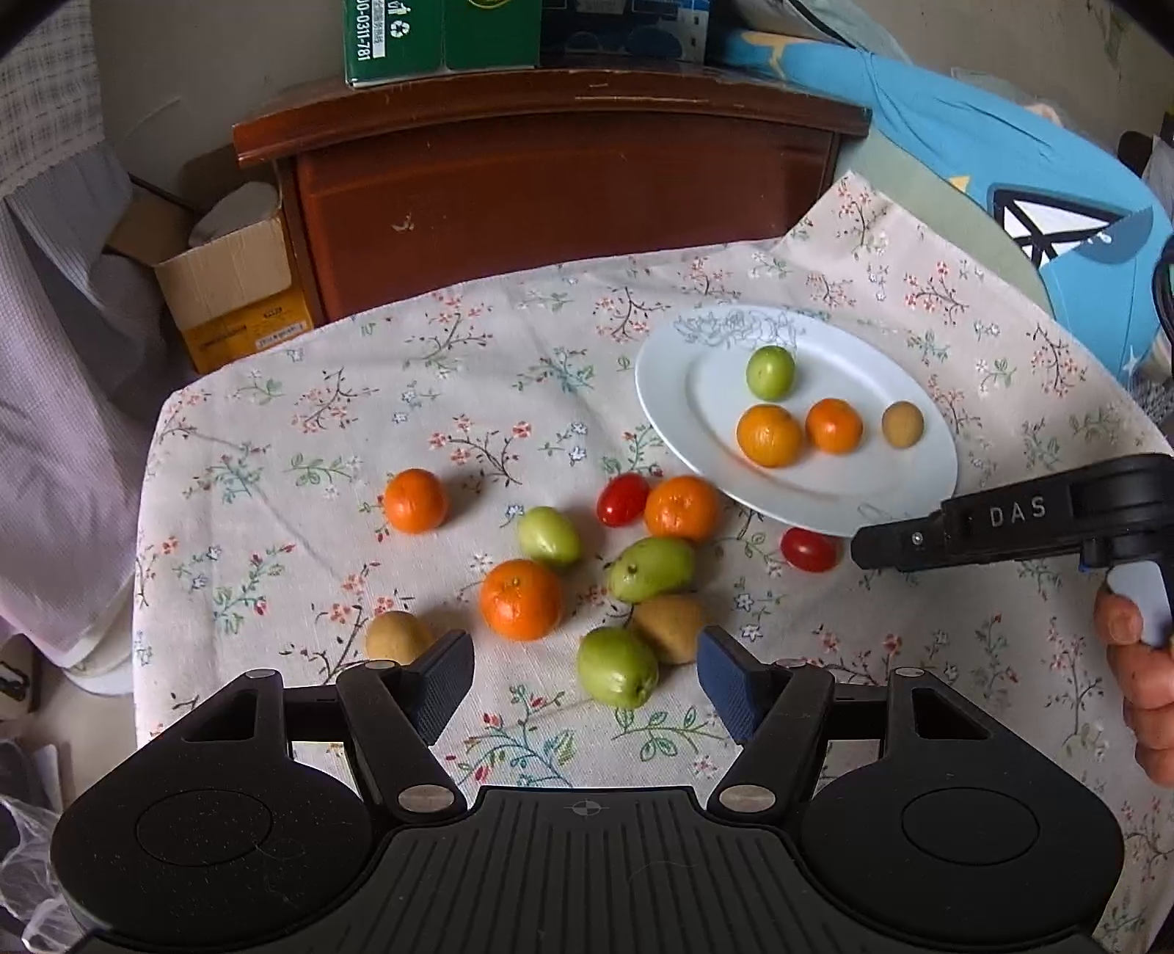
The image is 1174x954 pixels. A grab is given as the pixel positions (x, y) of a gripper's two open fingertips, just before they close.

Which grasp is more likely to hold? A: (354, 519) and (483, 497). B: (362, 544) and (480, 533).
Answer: A

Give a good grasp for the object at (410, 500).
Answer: [[372, 519], [464, 507]]

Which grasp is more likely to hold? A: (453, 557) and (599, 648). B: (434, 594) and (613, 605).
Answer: B

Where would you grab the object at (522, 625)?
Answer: [[456, 620], [588, 603]]

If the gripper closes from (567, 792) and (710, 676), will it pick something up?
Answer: No

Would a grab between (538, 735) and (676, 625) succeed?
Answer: Yes

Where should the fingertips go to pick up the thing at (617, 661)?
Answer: [[567, 718], [654, 642]]

